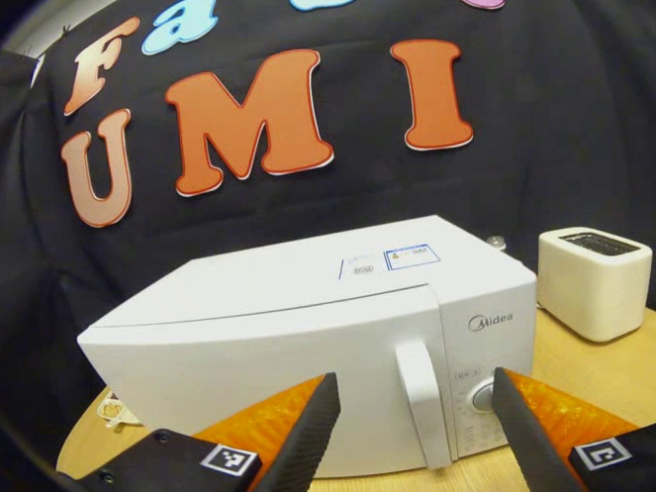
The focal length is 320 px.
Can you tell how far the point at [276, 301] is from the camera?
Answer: About 9.2in from the camera.
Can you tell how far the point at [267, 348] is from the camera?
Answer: About 7.8in from the camera.
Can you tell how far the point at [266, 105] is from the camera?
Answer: About 23.6in from the camera.
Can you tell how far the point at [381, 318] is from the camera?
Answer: About 7.4in from the camera.
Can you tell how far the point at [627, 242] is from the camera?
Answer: About 12.4in from the camera.
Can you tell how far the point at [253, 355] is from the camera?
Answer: About 7.9in from the camera.
